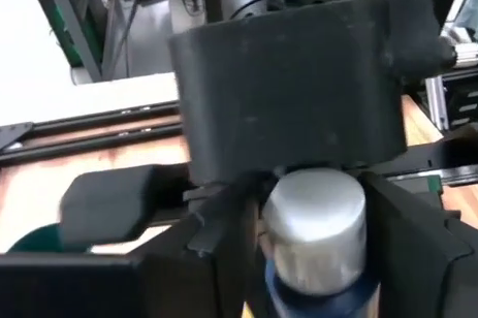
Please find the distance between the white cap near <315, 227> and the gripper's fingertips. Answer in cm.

3.0 centimetres.

